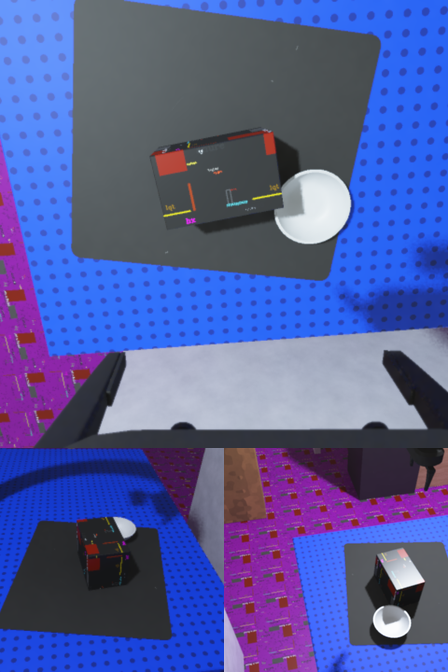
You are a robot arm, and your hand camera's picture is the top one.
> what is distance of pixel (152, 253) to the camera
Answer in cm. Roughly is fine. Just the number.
48
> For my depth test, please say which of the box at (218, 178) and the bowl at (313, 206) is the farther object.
bowl
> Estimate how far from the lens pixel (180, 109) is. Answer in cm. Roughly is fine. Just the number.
43
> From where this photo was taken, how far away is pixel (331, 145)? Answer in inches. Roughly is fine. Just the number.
18
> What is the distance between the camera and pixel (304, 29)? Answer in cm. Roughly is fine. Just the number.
41
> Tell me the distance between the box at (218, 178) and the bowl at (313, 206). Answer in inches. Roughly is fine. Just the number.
6
